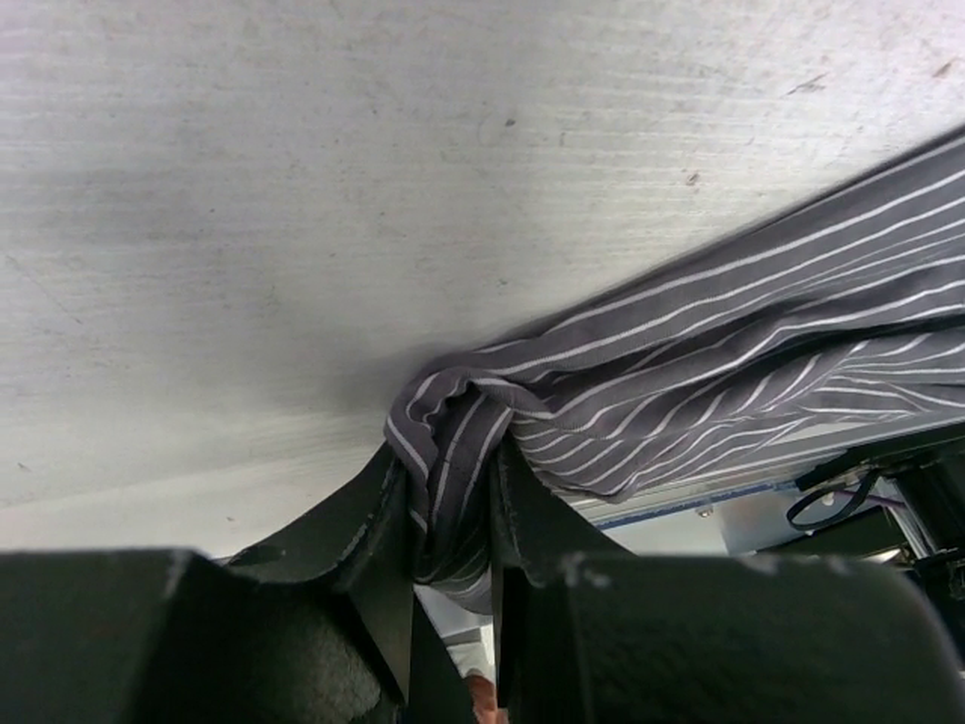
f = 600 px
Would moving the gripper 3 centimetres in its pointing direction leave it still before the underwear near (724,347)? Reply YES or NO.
NO
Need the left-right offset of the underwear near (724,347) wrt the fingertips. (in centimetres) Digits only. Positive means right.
6.4
